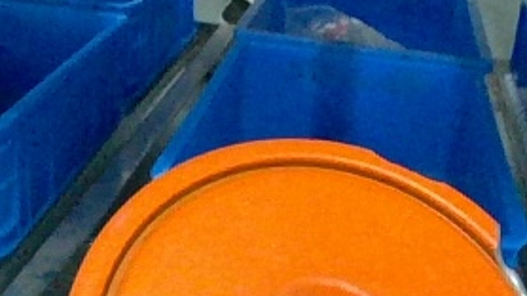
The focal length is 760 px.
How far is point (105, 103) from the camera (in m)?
1.124
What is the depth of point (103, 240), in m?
0.070
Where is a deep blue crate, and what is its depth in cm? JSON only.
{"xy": [416, 109], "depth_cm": 105.0}
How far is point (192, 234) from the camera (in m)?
0.071
